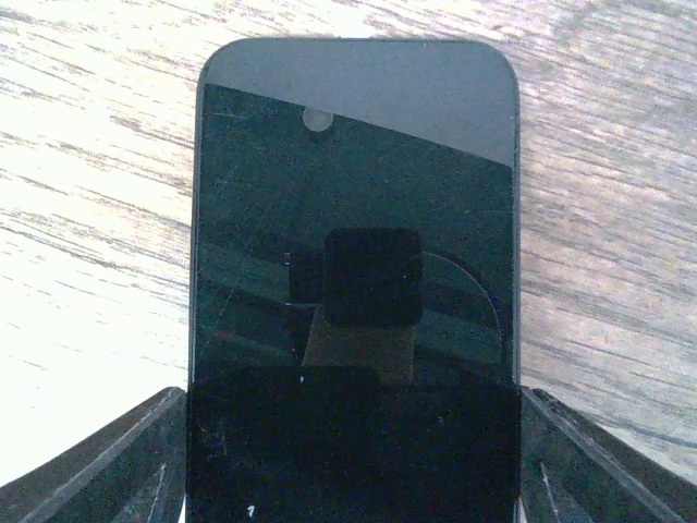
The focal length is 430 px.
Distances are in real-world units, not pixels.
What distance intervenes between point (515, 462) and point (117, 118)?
0.388ft

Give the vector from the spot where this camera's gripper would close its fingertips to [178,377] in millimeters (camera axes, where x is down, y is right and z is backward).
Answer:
(-7, -41, -5)

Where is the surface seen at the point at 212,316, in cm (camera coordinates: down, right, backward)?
(1.2, -2.8, -9.0)

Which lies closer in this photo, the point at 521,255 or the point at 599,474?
the point at 599,474

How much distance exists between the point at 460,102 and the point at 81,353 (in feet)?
0.346

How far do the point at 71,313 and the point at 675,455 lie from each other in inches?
5.76

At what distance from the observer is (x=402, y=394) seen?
3.44 inches

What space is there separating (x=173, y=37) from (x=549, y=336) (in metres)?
0.114

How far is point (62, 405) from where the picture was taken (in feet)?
0.330

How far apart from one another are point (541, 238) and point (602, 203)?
0.017 meters

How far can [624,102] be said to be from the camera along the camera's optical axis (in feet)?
0.325

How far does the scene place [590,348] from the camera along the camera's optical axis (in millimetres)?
99

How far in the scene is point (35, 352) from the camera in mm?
101

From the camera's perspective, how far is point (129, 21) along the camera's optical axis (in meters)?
0.101

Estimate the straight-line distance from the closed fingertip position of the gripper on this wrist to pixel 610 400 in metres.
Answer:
0.060

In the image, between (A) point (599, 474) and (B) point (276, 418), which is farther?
(B) point (276, 418)

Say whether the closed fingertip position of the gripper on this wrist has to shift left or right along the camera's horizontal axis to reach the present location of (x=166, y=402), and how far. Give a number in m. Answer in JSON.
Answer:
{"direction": "left", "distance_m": 0.038}

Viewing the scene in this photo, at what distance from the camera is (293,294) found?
8.9 centimetres

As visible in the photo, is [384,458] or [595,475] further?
[384,458]

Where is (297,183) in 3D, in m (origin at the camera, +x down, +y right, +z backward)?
(-0.017, -0.010, -0.091)

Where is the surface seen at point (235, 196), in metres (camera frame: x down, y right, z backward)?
(-0.014, -0.024, -0.092)

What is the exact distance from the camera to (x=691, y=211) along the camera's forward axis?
0.098 metres

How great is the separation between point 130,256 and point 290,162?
4.5 centimetres

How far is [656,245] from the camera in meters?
0.099
